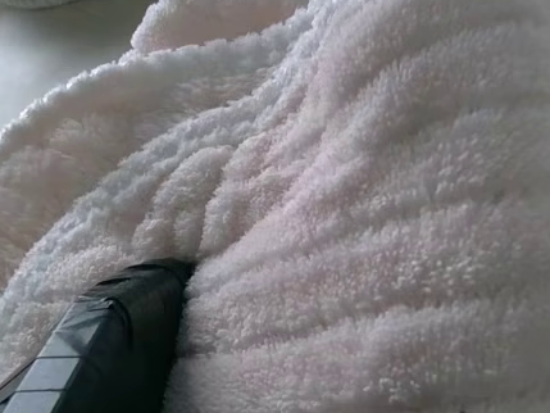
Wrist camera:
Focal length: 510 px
Can you measure point 145,399 to point 136,213 (centimeters)? Digits only.
4.1
How far does point 235,186 sit from point 167,196 (centimeters)? Digits only.
1.6
How much further from the camera does point 136,213 appear to be than point 548,166 (centimeters)? Digits only.
4.4
Could you figure out which of point 414,296 and point 167,196 is farther away?
point 167,196
Checking: how far is point 30,225 from my camera right now (centimeters)? Digits only.
11.3
20 cm — is point 235,186 closer than that to the camera?
Yep
